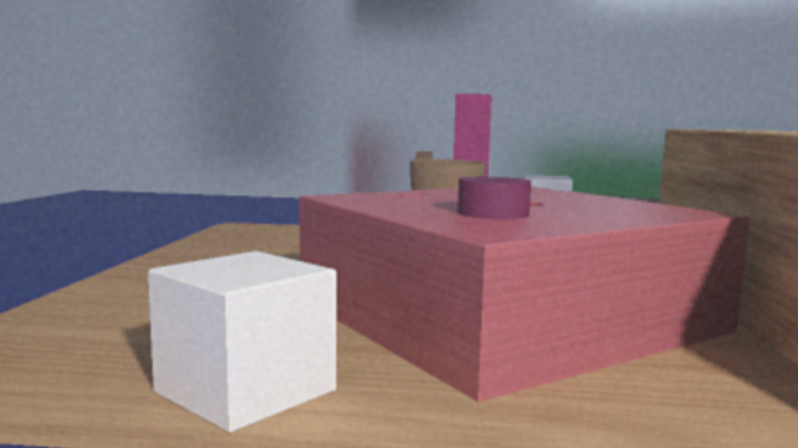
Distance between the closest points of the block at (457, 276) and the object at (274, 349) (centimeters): 3.1
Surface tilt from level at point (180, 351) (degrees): 90
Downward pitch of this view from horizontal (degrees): 9
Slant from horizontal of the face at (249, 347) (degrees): 90
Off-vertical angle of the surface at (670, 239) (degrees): 0
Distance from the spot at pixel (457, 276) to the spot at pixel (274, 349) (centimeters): 5.5
